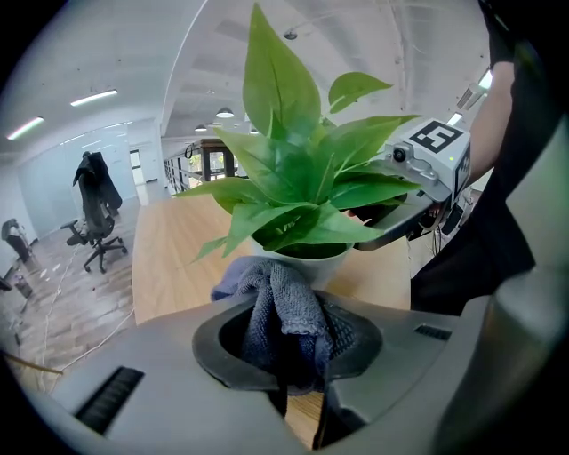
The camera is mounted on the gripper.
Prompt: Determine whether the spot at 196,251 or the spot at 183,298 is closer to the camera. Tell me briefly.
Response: The spot at 183,298, it seems.

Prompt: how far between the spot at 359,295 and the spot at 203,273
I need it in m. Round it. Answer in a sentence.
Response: The distance is about 0.27 m.

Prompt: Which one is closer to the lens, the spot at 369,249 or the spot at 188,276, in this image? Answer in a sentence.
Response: The nearer one is the spot at 369,249.

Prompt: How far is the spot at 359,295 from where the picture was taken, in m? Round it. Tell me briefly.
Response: 0.19 m.

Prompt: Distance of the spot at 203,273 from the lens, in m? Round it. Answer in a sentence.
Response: I'd say 0.20 m.

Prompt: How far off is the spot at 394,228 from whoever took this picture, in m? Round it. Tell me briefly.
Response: Depth: 0.11 m.

